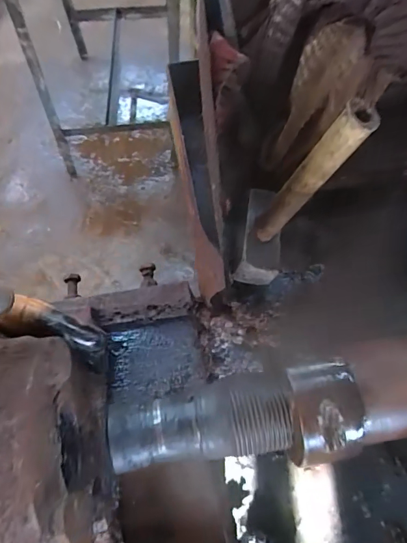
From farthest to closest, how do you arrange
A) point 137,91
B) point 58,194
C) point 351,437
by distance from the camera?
point 137,91, point 58,194, point 351,437

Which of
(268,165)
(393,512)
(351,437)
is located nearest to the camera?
(351,437)

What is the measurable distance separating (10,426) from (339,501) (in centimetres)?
54.2

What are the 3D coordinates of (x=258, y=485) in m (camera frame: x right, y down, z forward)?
(0.077, 0.300, 0.586)

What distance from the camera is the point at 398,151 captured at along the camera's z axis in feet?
1.532

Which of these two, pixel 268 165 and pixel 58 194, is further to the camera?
pixel 58 194

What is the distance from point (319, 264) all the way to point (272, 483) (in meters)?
0.328

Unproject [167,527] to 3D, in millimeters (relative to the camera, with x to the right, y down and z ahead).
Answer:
(-32, 225, 368)

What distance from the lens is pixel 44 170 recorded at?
1449 millimetres

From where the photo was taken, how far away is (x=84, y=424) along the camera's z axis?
0.897 feet

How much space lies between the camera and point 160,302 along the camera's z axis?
0.430m

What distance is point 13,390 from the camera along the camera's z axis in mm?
202

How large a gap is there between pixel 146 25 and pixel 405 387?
60.46 inches

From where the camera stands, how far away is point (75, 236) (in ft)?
4.411

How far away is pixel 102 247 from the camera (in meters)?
1.333

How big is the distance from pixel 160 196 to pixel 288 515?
3.304 feet

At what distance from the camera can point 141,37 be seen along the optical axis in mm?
1494

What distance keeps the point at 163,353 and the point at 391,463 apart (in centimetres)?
40.1

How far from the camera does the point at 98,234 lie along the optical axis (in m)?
1.336

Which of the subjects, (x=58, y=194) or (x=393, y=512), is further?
(x=58, y=194)

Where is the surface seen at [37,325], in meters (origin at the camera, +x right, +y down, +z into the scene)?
(-0.105, 0.034, 0.263)

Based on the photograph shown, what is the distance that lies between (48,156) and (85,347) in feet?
4.437

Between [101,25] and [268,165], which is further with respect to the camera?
[101,25]
